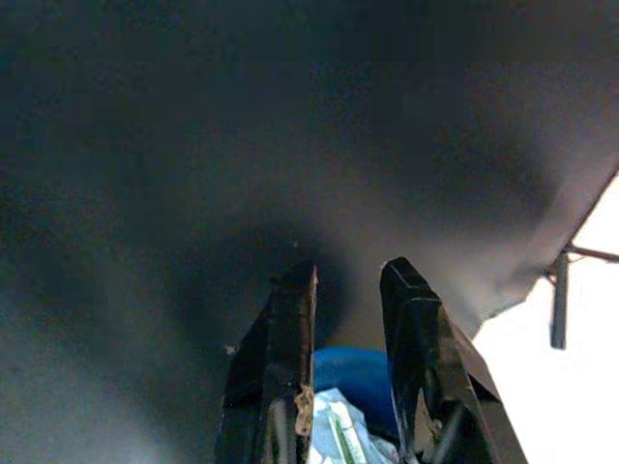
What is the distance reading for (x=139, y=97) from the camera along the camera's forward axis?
215 millimetres

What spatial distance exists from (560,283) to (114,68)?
919 millimetres

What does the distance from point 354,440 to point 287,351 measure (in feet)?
1.765

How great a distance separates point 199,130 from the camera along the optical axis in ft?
0.804

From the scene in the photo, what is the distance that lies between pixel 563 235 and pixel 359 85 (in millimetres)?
650

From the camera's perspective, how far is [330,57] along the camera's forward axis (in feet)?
0.836

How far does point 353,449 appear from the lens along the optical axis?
52.9 cm

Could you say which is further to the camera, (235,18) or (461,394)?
(235,18)

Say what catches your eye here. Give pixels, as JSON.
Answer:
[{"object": "bin", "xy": [349, 377]}]

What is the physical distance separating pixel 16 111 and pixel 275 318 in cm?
19.5

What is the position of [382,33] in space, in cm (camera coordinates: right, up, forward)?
(4.9, 13.0, 26.2)

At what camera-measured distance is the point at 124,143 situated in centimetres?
22.7

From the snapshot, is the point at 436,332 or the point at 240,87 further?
the point at 240,87

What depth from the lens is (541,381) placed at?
744mm

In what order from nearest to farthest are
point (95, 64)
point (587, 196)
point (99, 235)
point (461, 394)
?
1. point (461, 394)
2. point (95, 64)
3. point (99, 235)
4. point (587, 196)

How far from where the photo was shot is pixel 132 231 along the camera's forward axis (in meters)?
0.271

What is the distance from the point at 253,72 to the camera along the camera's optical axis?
0.777ft

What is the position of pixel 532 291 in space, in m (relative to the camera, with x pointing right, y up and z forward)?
(0.500, -0.145, 0.878)
